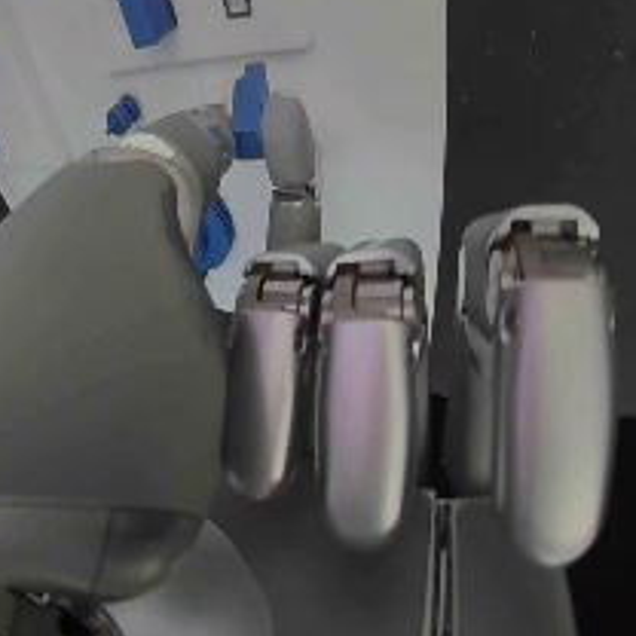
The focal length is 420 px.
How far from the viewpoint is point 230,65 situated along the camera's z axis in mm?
159

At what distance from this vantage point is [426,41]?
0.134 m

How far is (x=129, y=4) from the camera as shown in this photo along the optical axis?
0.123 m

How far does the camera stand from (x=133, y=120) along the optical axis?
19.1 centimetres

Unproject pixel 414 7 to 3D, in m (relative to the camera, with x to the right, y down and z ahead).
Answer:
(0.037, -0.083, 0.127)

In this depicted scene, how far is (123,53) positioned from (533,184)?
189 mm

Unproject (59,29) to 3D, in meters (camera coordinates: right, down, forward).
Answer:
(-0.131, -0.117, 0.163)

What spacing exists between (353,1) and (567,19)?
78 millimetres

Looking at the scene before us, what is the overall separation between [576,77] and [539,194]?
0.144 ft

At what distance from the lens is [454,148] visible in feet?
0.536

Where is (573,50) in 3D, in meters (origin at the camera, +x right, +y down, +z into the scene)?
(0.097, -0.069, 0.125)

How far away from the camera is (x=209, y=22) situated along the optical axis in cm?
14.0

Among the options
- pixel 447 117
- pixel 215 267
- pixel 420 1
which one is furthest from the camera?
pixel 215 267

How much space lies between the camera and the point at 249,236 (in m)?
0.228

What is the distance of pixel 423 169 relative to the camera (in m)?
0.169

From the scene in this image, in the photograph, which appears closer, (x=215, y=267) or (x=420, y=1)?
(x=420, y=1)

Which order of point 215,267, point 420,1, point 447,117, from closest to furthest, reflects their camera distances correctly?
1. point 420,1
2. point 447,117
3. point 215,267

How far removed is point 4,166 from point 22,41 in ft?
0.341

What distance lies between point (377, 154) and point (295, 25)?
56 millimetres

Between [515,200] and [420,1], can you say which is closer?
[420,1]

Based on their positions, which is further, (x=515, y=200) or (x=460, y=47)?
(x=515, y=200)

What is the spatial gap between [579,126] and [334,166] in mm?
104

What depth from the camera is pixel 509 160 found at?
0.527 feet
